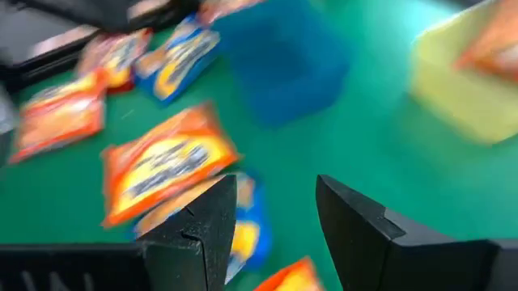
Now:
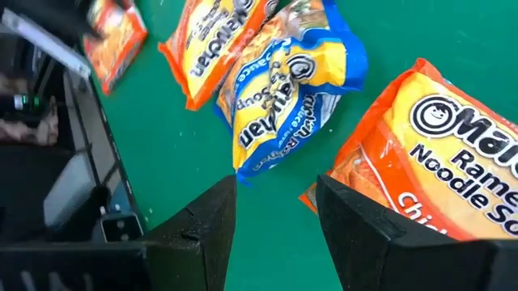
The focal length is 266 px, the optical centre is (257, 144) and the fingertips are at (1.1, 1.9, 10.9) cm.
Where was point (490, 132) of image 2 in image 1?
out of view
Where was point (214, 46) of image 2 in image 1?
[156, 179]
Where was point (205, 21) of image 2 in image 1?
[160, 156]
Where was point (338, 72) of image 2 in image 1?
[248, 249]
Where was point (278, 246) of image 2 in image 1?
out of view
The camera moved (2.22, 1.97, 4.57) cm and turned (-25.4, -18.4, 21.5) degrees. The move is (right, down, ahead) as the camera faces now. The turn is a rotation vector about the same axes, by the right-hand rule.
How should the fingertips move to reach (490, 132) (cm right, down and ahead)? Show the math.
Same point in image 1: out of view, so can't triangulate
Depth by eye ≈ 12.6 cm
Right of the camera ≈ 11.2 cm
Down from the camera ≈ -0.6 cm
Offset = (right, down, depth) − fingertips = (11.2, -0.6, 12.6) − (1.1, 1.9, 10.9) = (10.1, -2.5, 1.7) cm
Between the fingers? no
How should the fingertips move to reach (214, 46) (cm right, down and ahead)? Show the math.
Same point in image 1: (156, 179)
Lens distortion: small
With the camera's turn undone = (156, 179) rotated by (25.4, 18.4, -21.5) degrees = (241, 80)
Parallax in y = 80 − 46 = 34 px
Pixels from centre = 80 − 144 = -64 px
Depth = (focal length × move down − pixels from centre × move ahead) / parallax = (266 × 1.97 − (-64) × 4.57) / 34 = (524.02 − (-292.48)) / 34 = 816.5 / 34 = 24.0 cm
Right of the camera = (x − centre x) × depth / focal length = (214 − 257) × 24.0 / 266 = -3.9 cm
Down from the camera = (y − centre y) × depth / focal length = (46 − 144) × 24.0 / 266 = -8.8 cm
Offset = (right, down, depth) − fingertips = (-3.9, -8.8, 24.0) − (1.1, 1.9, 10.9) = (-5.0, -10.7, 13.1) cm
Between the fingers? no
